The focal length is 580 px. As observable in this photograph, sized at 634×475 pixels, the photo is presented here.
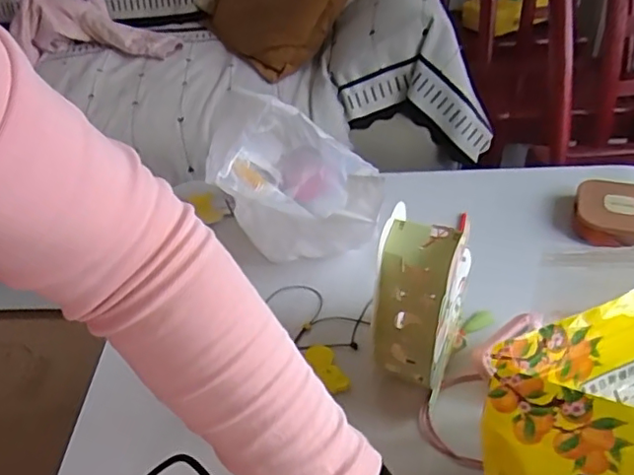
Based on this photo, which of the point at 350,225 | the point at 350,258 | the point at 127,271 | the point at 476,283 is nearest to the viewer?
the point at 127,271

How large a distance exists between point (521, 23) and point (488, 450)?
1.546m

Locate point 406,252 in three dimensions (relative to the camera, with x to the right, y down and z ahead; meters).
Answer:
(0.079, 0.013, 0.515)

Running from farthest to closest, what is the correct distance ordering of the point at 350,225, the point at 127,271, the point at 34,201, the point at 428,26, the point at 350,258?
the point at 428,26 > the point at 350,258 > the point at 350,225 > the point at 127,271 > the point at 34,201

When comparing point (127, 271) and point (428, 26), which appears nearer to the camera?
point (127, 271)

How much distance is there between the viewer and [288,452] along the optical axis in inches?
12.64

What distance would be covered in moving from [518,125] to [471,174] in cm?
59.0

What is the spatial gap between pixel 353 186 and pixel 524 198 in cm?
33.3

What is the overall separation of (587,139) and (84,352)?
1.295m

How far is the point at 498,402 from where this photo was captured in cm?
33.8

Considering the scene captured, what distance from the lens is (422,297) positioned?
1.658 feet

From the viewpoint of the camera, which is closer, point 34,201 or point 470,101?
point 34,201

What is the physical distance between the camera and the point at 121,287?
297 mm

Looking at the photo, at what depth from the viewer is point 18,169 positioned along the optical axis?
23.7cm

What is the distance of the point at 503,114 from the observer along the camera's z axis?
137.1 centimetres

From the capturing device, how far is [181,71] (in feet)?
4.865

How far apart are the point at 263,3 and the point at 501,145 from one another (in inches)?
27.66

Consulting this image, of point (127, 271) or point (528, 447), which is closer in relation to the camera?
point (127, 271)

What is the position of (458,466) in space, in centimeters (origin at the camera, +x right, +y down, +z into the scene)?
(13.1, 21.2, 54.3)

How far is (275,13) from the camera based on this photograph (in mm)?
1467

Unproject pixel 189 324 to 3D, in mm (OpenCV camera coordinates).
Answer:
(-67, 46, 305)

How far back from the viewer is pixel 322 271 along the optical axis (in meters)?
0.764

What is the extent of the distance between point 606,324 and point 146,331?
0.912 ft
